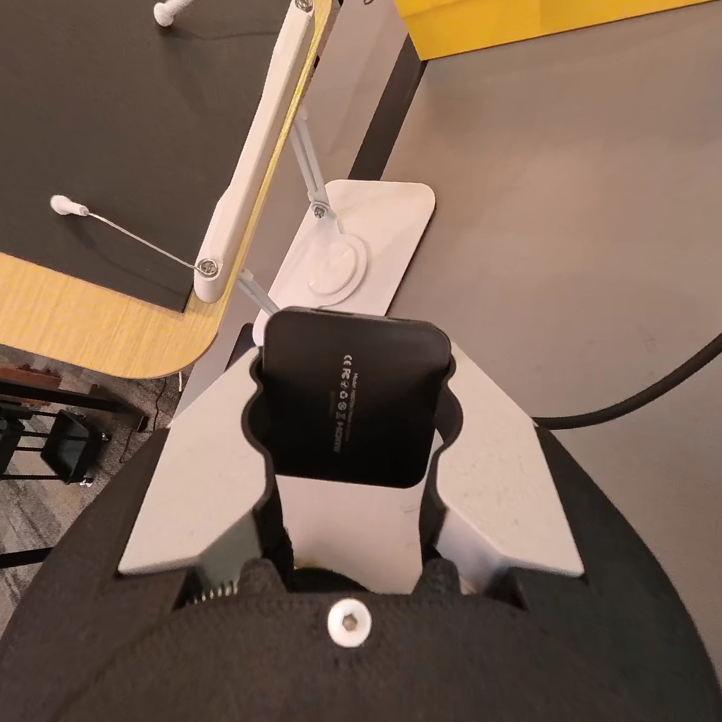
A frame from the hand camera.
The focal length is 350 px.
the surface at 573,436 distance from lens	0.25 meters
the surface at 712,249–the surface at 460,394 distance	0.27 meters
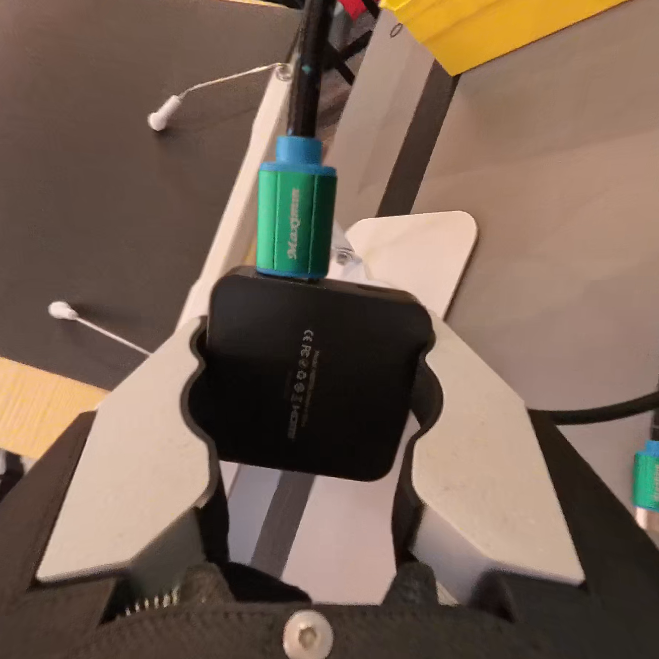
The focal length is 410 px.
the surface at 122,300 distance from lens	0.24 meters
the surface at 248,77–the surface at 153,365 distance	0.26 meters
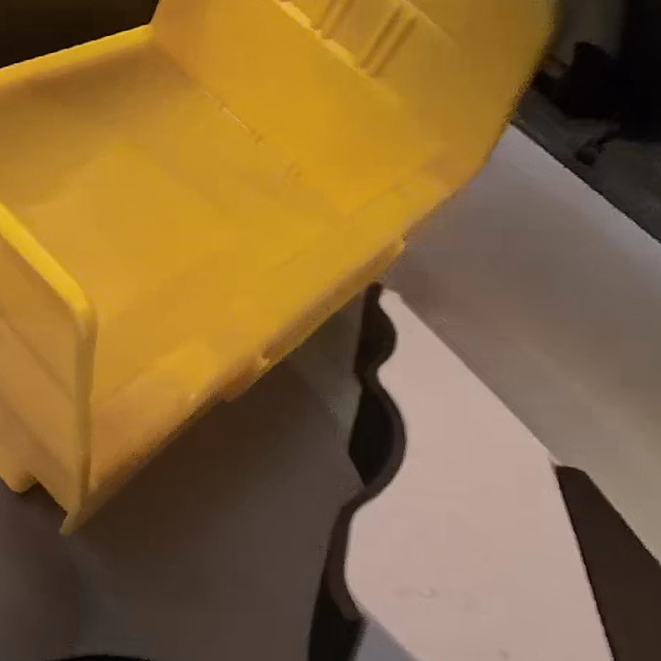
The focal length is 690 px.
the surface at 490,378 distance from lens	0.30 meters
the surface at 490,378–the surface at 425,405 distance	0.20 meters
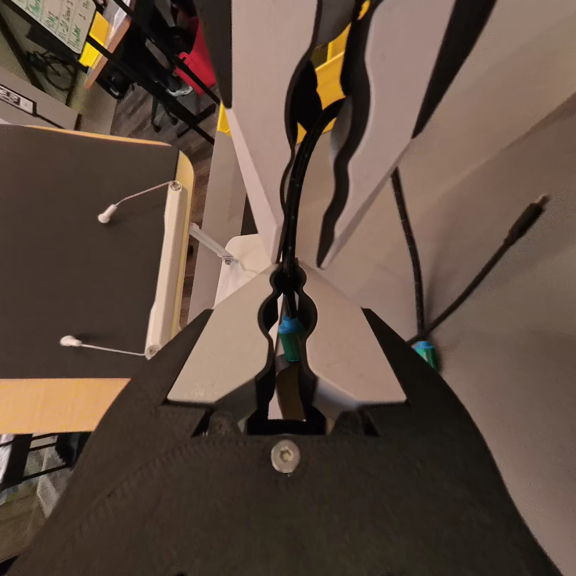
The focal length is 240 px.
the surface at 241,207 distance from lens	0.49 meters
the surface at 184,117–the surface at 98,271 distance	1.32 meters
